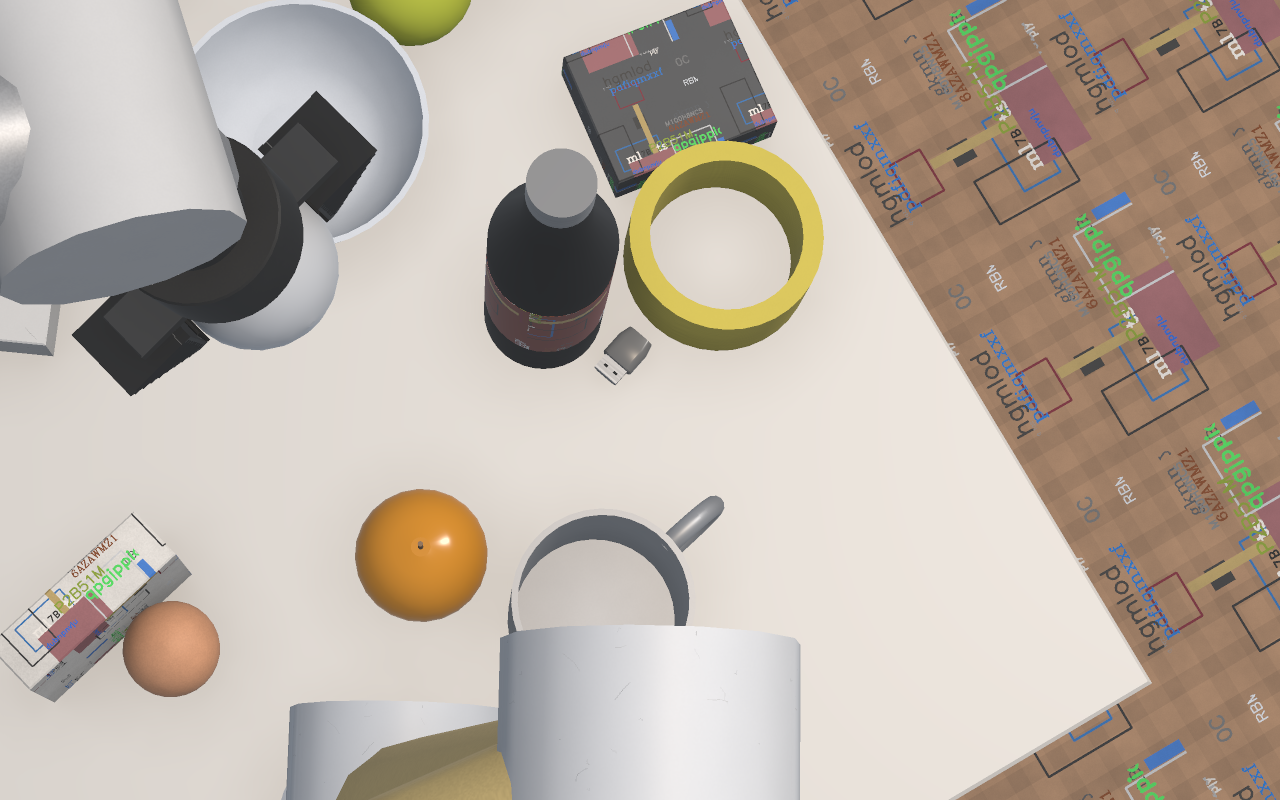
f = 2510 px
(1) i need the depth for the plug at column 623, row 355
[feet]
Solution: 4.1
(2) Work out how far the box at column 90, row 608 is from the camera's viewpoint. [feet]
Solution: 3.8
(3) Can you measure the plug at column 623, row 355 to the bottle at column 550, row 263 (feet)?
Solution: 0.5
(4) Tell me the distance from the viewpoint to the bottle at column 550, row 263. [feet]
Solution: 3.6
(5) From the camera, how far is pixel column 819, row 150 (feet)?
Solution: 4.3
(6) how far is the box at column 90, row 608 from pixel column 819, row 150 in real life
[feet]
Solution: 1.4
(7) Pixel column 15, row 549 — depth (feet)?
Solution: 4.0
